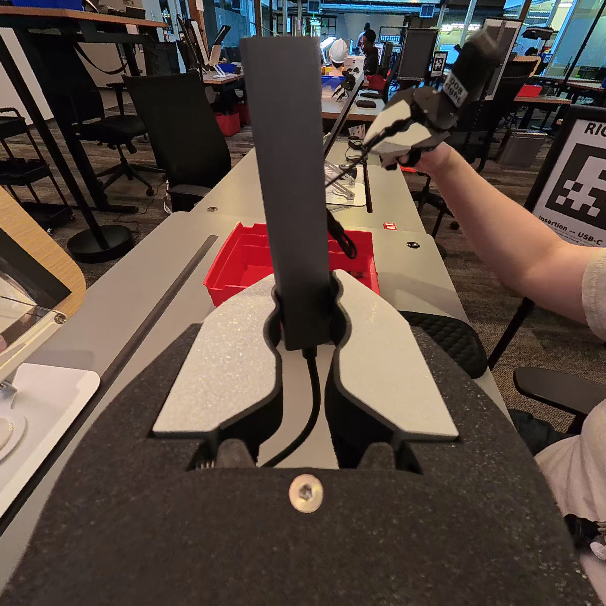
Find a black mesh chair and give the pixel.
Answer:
[567,390]

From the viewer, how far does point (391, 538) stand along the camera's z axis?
0.045 metres

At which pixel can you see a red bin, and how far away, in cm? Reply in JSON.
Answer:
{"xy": [242, 264], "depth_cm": 62.0}

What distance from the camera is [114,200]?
8.271 ft

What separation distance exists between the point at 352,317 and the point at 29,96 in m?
2.100

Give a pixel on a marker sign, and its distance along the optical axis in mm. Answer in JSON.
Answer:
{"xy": [593, 183], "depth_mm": 610}

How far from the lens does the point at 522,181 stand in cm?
317.9

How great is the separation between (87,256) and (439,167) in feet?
6.768

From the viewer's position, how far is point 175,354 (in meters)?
0.083

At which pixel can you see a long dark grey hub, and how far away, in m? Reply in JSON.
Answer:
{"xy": [286, 176], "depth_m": 0.089}

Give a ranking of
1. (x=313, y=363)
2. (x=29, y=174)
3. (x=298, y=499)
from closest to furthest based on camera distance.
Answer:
(x=298, y=499) < (x=313, y=363) < (x=29, y=174)

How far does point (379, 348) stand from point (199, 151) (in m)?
1.610

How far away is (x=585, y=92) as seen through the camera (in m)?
4.202

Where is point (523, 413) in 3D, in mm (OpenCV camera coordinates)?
(439, 220, 560)

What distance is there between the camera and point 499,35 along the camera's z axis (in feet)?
3.771

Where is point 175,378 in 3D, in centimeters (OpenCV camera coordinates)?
(-3.4, 2.0, 7.6)

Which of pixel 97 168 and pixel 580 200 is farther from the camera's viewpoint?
pixel 97 168

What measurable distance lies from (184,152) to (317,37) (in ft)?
4.958

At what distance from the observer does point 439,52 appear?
12.587ft

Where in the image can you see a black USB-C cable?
(341, 238)

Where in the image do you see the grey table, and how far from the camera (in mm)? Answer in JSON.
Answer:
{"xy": [136, 322], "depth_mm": 516}

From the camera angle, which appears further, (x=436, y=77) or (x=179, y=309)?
(x=436, y=77)

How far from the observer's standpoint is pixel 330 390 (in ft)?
0.264
